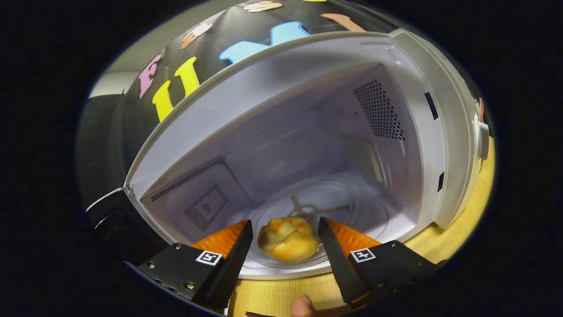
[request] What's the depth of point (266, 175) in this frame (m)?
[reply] 0.34
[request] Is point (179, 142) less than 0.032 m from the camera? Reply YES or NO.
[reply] NO
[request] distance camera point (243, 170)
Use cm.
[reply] 34
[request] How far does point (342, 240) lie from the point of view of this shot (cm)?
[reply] 9
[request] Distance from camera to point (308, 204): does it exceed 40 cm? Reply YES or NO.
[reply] NO
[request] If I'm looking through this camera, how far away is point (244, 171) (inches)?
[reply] 13
